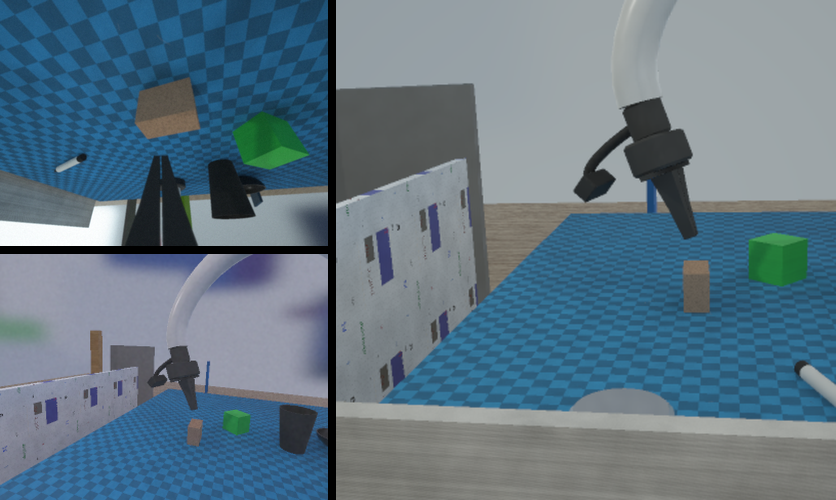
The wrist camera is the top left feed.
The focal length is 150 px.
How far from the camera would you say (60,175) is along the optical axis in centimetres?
41.4

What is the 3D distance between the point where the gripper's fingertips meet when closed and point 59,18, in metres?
0.144

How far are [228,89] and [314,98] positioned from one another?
117 millimetres

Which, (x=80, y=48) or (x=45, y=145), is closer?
(x=80, y=48)

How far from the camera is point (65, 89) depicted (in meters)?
0.177

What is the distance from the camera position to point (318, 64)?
0.154 metres

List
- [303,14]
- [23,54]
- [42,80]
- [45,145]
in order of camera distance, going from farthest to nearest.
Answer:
[45,145], [42,80], [23,54], [303,14]

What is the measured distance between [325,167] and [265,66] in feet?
1.365

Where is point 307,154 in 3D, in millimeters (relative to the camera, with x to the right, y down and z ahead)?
(187, 41, 192)

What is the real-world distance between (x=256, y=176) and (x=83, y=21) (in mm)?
517

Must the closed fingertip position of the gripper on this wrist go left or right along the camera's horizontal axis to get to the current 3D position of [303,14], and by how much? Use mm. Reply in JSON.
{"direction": "right", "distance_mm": 116}

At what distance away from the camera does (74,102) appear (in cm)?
19.5

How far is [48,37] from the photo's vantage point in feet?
0.432

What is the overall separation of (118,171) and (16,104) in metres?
0.256

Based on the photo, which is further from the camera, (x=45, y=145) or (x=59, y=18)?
(x=45, y=145)

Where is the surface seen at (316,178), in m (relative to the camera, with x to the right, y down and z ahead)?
(0.468, 0.172, 0.453)

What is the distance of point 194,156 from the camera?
0.324 metres

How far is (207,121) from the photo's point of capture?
0.227 m

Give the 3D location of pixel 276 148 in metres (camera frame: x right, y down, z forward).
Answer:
(0.137, 0.031, 0.179)

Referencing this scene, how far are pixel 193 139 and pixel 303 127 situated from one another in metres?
0.178

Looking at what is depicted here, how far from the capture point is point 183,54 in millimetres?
145

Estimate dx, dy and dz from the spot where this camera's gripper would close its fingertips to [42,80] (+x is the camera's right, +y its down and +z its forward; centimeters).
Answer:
(-13.6, -8.1, 4.2)

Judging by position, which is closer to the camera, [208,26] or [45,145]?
[208,26]

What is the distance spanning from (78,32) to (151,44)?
0.209ft

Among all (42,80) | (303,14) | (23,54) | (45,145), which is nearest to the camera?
(303,14)

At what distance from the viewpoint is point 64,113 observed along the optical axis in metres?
0.211
